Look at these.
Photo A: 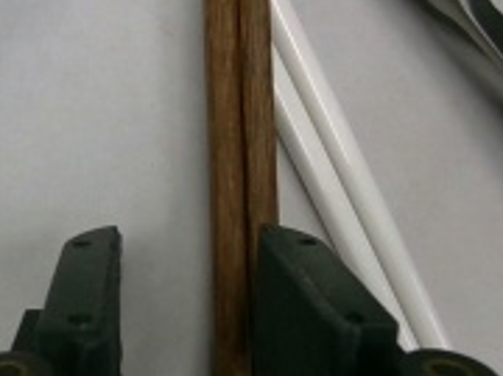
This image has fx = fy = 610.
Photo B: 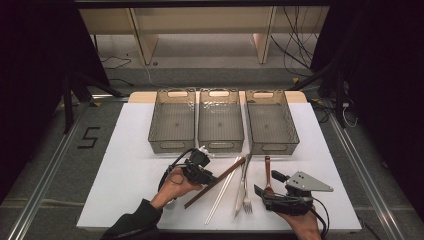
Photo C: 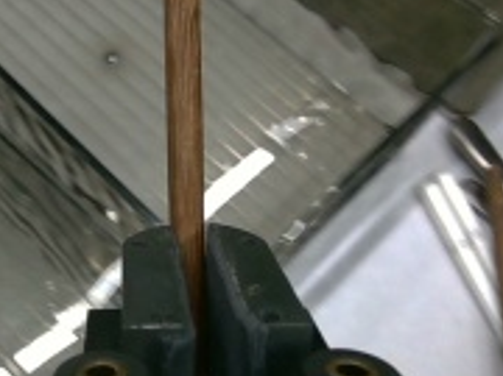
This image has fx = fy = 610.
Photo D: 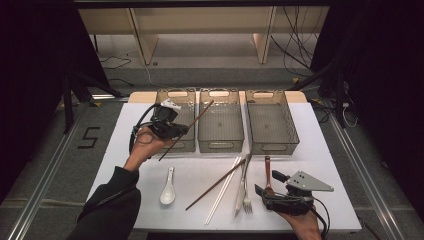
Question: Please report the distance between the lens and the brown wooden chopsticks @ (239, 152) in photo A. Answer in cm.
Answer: Approx. 12.4 cm

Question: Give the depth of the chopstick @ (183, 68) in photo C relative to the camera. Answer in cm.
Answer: Approx. 9.8 cm

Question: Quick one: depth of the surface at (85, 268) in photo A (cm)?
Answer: Approx. 8.1 cm

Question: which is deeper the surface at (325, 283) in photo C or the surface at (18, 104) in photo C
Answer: The surface at (325, 283) in photo C

